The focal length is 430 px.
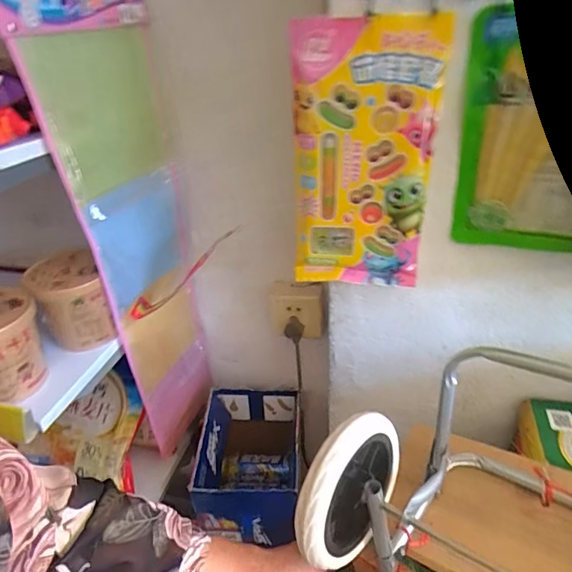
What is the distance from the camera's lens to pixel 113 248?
1.989 feet

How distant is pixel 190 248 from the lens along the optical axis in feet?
2.353

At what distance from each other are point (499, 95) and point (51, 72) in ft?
1.759

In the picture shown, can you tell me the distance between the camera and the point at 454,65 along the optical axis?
0.405 meters

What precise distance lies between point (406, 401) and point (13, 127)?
65.1cm

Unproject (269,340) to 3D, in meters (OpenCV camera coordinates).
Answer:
(-0.031, 0.106, 0.838)

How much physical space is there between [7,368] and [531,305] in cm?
64.7

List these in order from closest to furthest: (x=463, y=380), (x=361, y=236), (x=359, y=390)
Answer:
1. (x=361, y=236)
2. (x=463, y=380)
3. (x=359, y=390)

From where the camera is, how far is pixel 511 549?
0.454m

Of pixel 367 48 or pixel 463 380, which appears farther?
pixel 463 380

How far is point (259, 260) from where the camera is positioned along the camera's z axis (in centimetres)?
75.3

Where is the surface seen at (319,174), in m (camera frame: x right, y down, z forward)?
(0.037, -0.125, 0.477)

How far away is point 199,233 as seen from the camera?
709 millimetres

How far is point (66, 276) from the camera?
1.925 ft

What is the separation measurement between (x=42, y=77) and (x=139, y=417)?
564mm

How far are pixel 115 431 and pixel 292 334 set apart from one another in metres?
0.372

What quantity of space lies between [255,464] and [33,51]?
841 mm

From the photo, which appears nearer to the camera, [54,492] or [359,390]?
[54,492]

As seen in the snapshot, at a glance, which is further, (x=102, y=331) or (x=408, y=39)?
(x=102, y=331)

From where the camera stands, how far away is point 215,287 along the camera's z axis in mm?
787

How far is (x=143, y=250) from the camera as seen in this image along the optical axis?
657 millimetres

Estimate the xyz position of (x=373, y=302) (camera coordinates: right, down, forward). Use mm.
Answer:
(121, 23, 588)

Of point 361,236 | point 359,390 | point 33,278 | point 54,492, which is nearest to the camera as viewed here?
point 54,492
